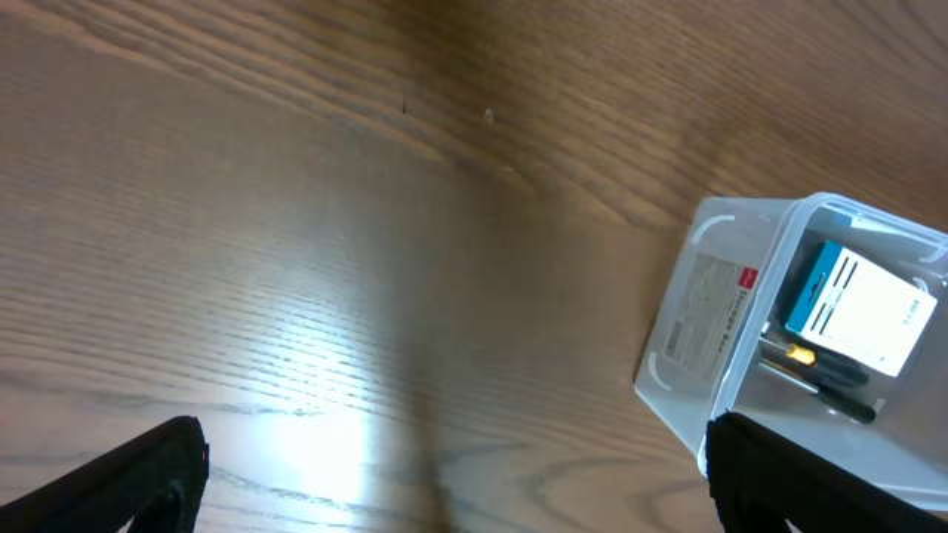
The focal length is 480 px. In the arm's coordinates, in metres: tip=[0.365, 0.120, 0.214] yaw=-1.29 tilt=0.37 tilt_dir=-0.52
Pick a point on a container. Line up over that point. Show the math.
Container: at (696, 320)
Where the gripper would land: (383, 251)
Offset right in the image ≈ 0.204 m
Offset up in the image ≈ -0.047 m
Image right, in the arm's axes = (cos(yaw), sin(yaw)) = (cos(-1.29), sin(-1.29)) = (0.277, -0.961)
Image up, in the arm's axes = (-sin(yaw), cos(yaw)) = (0.961, 0.277)
Move = offset right × image right + offset up × image up = 0.204 × (0.277, -0.961) + (-0.047) × (0.961, 0.277) = (0.011, -0.209) m
Goal = tip + move = (0.365, 0.120) + (0.011, -0.209) = (0.376, -0.089) m
Length of the move = √(0.011² + (-0.209)²) = 0.209 m
Lined up before the move (within 0.02 m)? 0.209 ≥ 0.02, so no
